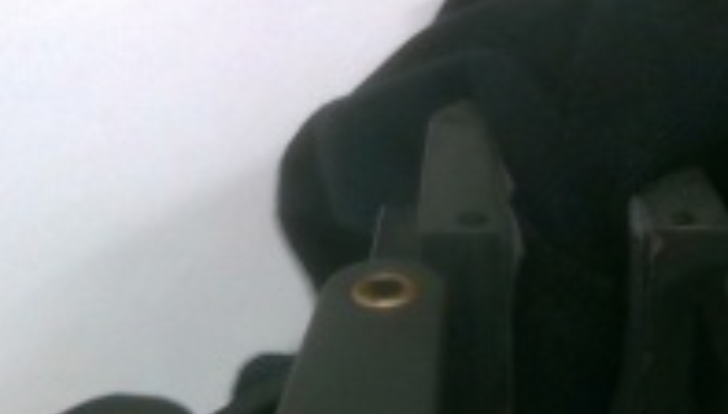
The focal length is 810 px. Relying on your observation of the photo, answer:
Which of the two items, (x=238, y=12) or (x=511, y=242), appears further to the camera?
(x=238, y=12)

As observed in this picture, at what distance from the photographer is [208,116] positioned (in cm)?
26.5

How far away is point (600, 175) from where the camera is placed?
91 millimetres

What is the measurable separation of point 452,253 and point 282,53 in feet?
0.708

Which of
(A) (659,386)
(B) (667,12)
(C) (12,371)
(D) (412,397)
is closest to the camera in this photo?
(D) (412,397)

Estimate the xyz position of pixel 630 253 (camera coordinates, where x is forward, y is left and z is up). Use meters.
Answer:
(0.084, -0.029, -0.005)

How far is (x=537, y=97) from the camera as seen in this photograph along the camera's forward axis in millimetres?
103

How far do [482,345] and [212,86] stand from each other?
0.207 metres

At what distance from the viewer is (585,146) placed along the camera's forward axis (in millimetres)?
93

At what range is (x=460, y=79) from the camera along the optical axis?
0.114 m

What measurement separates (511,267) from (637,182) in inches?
0.80

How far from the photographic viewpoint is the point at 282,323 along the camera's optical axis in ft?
0.719

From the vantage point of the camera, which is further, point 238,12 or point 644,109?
point 238,12

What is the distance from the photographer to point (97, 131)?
0.259 metres

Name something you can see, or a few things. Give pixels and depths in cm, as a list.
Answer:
- garment [718,75]: 9.3 cm

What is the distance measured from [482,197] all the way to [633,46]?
36 millimetres

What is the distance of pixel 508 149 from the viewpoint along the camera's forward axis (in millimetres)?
96

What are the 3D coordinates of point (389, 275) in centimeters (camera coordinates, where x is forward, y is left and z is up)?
(7.6, -0.3, -0.6)
